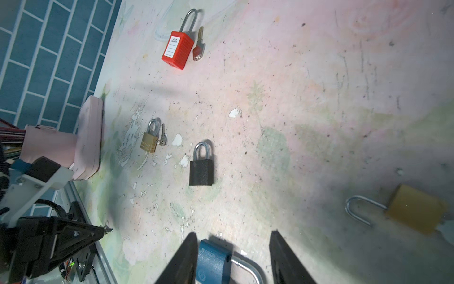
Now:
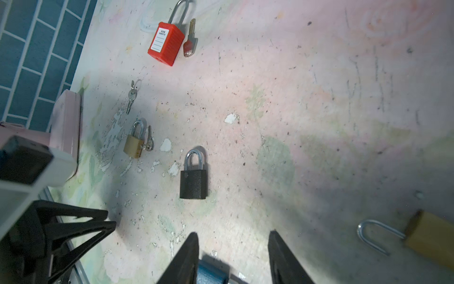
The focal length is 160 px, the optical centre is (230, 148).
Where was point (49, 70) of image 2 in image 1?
[76, 79]
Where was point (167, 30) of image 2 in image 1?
[178, 38]
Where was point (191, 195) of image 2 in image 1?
[199, 182]
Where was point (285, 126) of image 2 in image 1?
[282, 117]
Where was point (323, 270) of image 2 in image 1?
[315, 243]
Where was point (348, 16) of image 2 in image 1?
[337, 16]
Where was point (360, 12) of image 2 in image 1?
[348, 12]
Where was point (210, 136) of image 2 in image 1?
[216, 130]
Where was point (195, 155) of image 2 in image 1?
[203, 147]
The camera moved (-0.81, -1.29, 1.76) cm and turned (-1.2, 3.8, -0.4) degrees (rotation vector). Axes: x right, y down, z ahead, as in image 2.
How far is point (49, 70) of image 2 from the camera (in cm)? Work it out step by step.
Match in image 1: (76, 79)
Lens distortion: small
Without the rotation = (76, 79) rotated by (1.2, -3.8, 0.4) degrees = (53, 69)
Disparity in x = 53 − 49 = 4 px, too small to triangulate
Estimated depth ≈ 46.9 cm
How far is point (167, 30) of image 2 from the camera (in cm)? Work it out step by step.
Match in image 1: (178, 38)
Lens distortion: small, but non-square pixels can throw off triangulation
Estimated depth ≈ 21.8 cm
